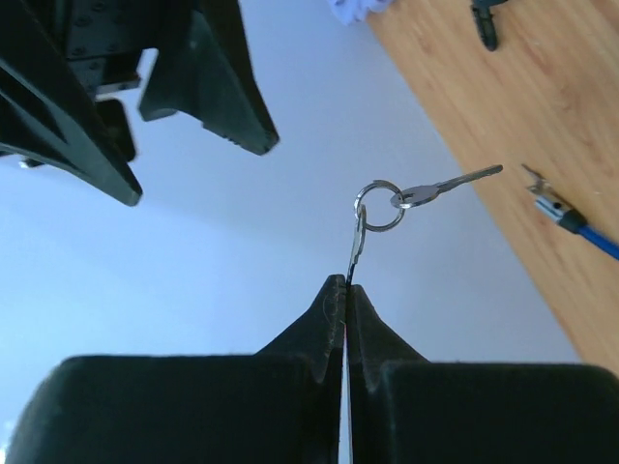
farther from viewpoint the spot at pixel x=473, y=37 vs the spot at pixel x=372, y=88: the spot at pixel x=372, y=88
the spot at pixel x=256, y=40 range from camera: 0.821 m
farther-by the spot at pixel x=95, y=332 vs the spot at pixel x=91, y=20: 0.572 m
